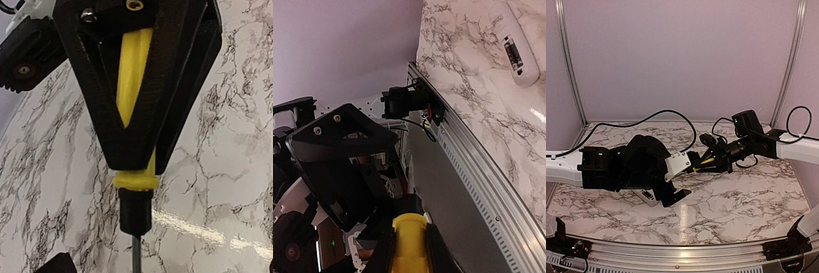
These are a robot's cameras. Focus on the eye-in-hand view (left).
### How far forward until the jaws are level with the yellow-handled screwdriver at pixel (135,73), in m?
Approximately 0.030 metres.

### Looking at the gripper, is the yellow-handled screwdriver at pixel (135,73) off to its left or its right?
left

